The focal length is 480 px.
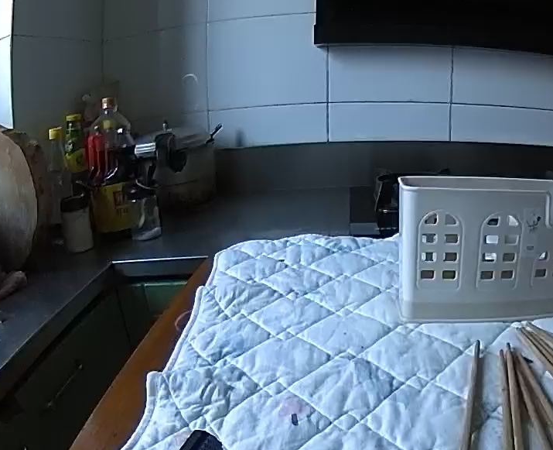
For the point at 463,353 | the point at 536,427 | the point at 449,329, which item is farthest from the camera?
the point at 449,329

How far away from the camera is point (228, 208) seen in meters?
1.12

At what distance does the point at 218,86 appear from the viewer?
1272mm

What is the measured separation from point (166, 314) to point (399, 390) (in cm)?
32.4

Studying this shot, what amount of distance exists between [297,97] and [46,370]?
913 mm

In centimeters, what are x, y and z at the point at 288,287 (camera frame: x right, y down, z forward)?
(1.4, 7.8, 59.5)

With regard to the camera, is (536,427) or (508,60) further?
(508,60)

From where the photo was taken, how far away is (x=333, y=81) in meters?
1.23

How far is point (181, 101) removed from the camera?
51.02 inches

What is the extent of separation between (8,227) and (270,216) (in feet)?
1.81

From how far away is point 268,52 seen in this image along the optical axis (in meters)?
1.23

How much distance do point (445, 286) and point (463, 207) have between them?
0.275 ft

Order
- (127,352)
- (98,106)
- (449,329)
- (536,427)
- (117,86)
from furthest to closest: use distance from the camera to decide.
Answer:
(117,86), (98,106), (127,352), (449,329), (536,427)

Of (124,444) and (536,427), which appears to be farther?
(124,444)

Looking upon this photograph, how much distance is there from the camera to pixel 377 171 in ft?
4.07

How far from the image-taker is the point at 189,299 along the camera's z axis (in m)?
0.61

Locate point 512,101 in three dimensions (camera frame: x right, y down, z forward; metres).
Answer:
(0.614, -0.358, 1.157)

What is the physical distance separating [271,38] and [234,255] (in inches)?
28.79

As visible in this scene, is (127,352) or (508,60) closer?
(127,352)

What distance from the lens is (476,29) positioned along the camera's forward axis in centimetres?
106.9

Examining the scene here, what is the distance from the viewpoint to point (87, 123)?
3.357ft

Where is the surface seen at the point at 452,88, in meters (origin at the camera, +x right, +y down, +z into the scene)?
(0.446, -0.376, 1.178)

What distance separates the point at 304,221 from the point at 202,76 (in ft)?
1.90
